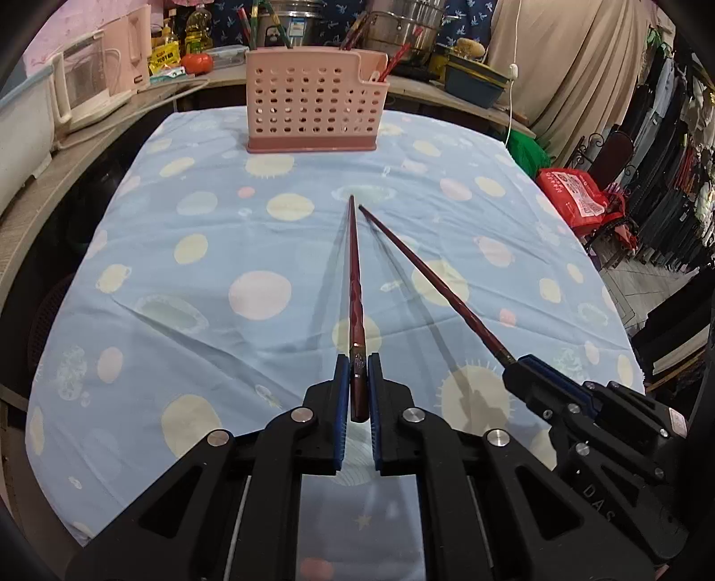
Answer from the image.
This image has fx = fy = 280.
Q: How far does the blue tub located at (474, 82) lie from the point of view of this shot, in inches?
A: Approximately 23.7 in.
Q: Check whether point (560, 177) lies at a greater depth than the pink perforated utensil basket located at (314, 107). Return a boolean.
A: True
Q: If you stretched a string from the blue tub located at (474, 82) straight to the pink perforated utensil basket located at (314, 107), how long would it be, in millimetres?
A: Approximately 654 mm.
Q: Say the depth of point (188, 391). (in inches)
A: Approximately 5.8 in.
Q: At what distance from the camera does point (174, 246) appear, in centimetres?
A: Approximately 21.2 cm.
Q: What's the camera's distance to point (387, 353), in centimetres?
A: Approximately 18.9 cm.
